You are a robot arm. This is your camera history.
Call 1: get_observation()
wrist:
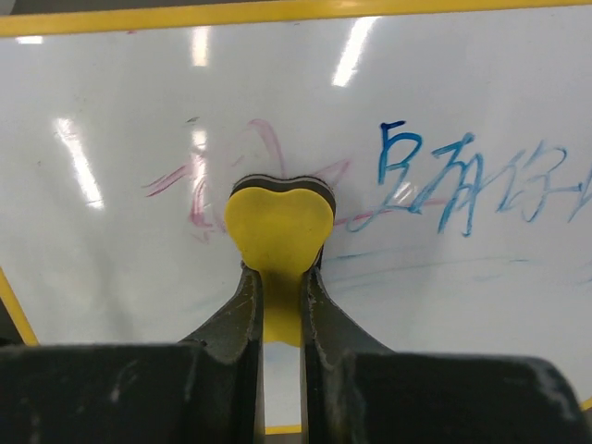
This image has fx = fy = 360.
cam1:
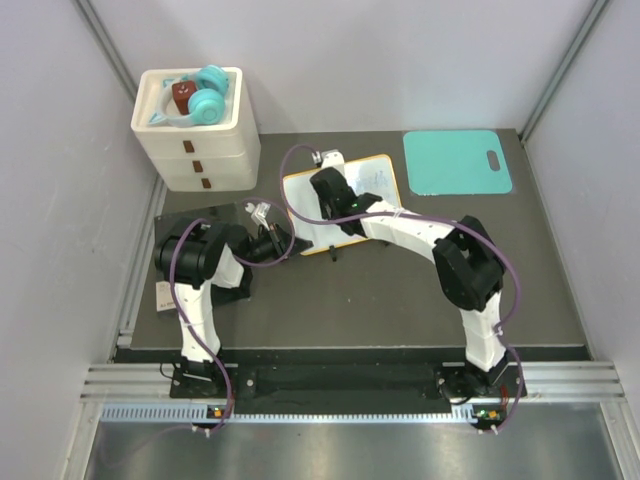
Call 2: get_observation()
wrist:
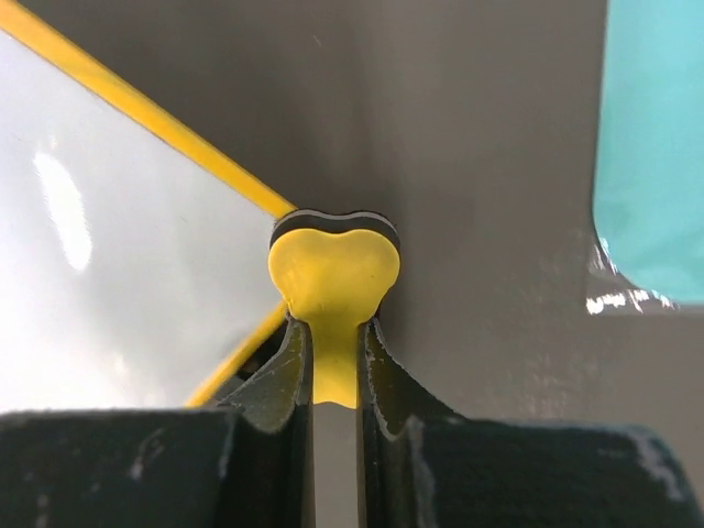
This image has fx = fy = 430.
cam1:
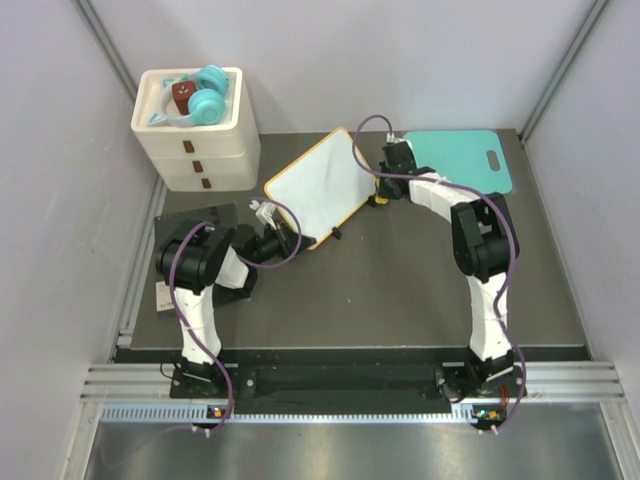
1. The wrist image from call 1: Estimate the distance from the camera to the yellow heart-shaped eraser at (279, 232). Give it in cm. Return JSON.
{"value_cm": 12.7}
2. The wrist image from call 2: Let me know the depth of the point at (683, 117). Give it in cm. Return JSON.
{"value_cm": 14.2}
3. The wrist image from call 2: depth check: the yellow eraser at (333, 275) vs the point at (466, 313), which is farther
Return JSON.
{"value": "point at (466, 313)"}
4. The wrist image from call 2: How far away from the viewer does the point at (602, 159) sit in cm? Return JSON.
{"value_cm": 14.8}
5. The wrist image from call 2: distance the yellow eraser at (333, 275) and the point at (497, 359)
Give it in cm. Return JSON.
{"value_cm": 7.5}
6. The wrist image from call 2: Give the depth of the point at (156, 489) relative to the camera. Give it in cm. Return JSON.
{"value_cm": 3.5}
